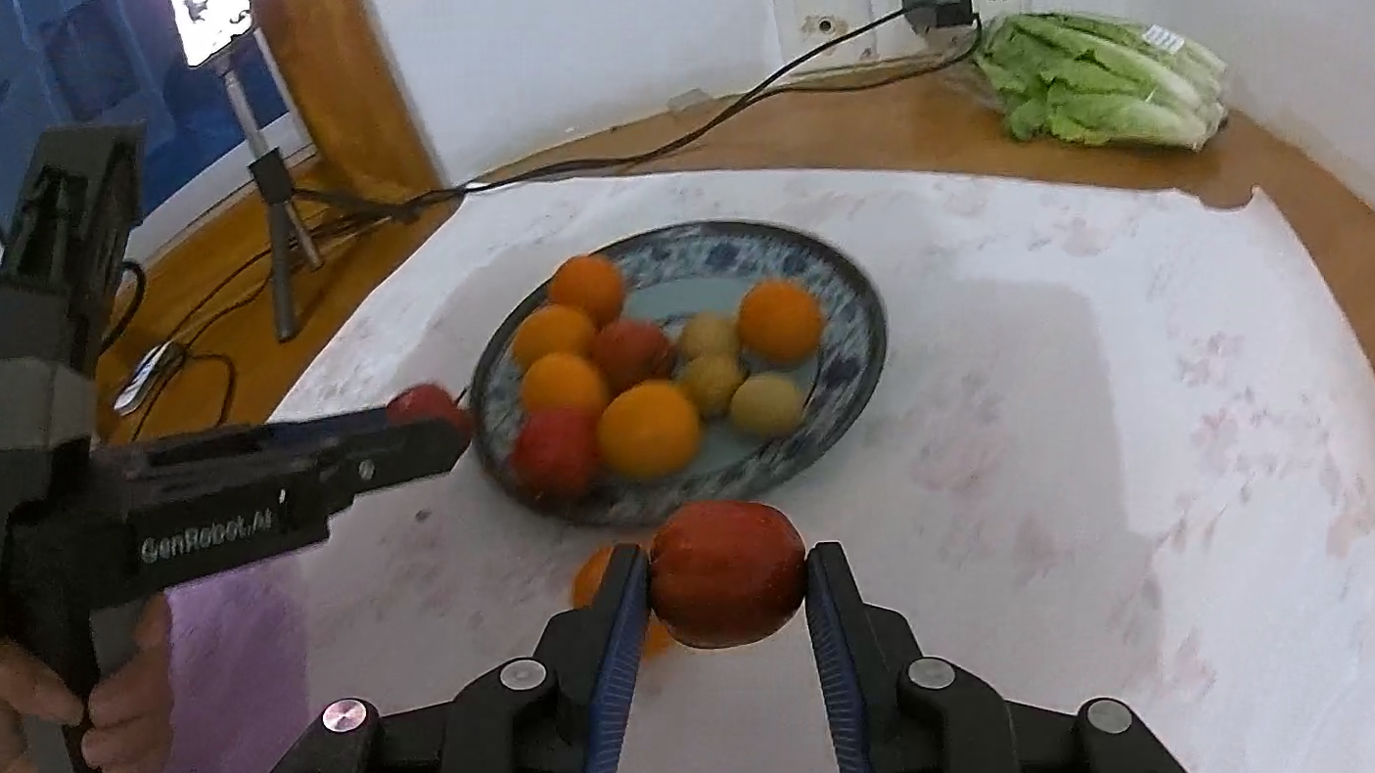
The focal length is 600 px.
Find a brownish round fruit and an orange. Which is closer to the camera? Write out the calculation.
Brownish round fruit: pixel (727, 568), depth ≈ 11.1 cm
Orange: pixel (781, 316), depth ≈ 22.3 cm
Compare the depths: 11.1 < 22.3
Closer to the camera: brownish round fruit
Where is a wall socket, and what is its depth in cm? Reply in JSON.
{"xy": [814, 11], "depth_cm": 44.7}
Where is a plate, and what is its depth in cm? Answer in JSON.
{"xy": [694, 267], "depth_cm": 29.2}
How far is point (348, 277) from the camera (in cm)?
42.7
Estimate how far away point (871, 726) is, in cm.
7.1
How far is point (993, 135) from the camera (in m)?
0.367
